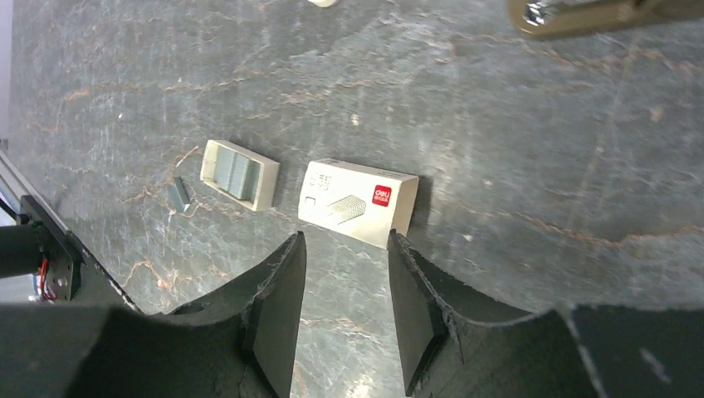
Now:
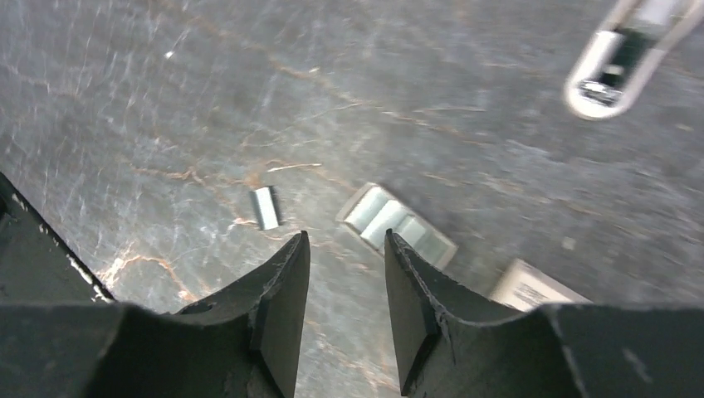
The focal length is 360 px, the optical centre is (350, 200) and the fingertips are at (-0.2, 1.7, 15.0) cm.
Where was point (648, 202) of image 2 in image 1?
[400, 46]
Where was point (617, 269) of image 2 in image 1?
[397, 123]
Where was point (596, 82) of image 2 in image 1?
out of view
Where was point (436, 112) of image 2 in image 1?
[244, 65]
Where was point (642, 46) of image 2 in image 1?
out of view
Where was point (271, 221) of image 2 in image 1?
[185, 203]
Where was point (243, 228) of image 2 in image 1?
[174, 216]
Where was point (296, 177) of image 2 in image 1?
[190, 163]
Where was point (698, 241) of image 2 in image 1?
[452, 59]
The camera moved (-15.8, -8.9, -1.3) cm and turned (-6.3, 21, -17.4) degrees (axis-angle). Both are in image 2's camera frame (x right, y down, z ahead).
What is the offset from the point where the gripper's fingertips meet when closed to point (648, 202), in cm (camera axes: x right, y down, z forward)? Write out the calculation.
Match in image 1: (400, 46)
Lens distortion: small
Without the rotation = (400, 46) rotated by (6.3, -21, 17.4) degrees = (320, 1)
Parallax in x = 320 - 648 = -328 px
Pixels from centre = 320 - 350 = -30 px
Depth = (focal length · move right - pixels from centre · move ahead) / parallax = (360 · (-15.8) - (-30) · (-1.3)) / (-328) = (-5688 - 39) / (-328) = -5727 / (-328) = 17.5 cm
Right of the camera ≈ 14.7 cm
Down from the camera ≈ 0.1 cm
From the fingertips = (right, down, depth) - fingertips = (14.7, 0.1, 17.5) - (-0.2, 1.7, 15.0) = (14.9, -1.6, 2.5) cm
Would the fingertips close on that exact spot? no
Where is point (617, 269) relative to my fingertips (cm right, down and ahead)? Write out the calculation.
Match in image 1: (397, 123)
Lens distortion: small
Without the rotation = (397, 123) rotated by (6.3, -21, 17.4) degrees = (293, 78)
Parallax in x = 293 - 617 = -324 px
Pixels from centre = 293 - 350 = -57 px
Depth = (focal length · move right - pixels from centre · move ahead) / parallax = (360 · (-15.8) - (-57) · (-1.3)) / (-324) = (-5688 - 74.1) / (-324) = -5762.1 / (-324) = 17.8 cm
Right of the camera ≈ 13.4 cm
Down from the camera ≈ 3.4 cm
From the fingertips = (right, down, depth) - fingertips = (13.4, 3.4, 17.8) - (-0.2, 1.7, 15.0) = (13.6, 1.7, 2.8) cm
Would the fingertips close on that exact spot? no
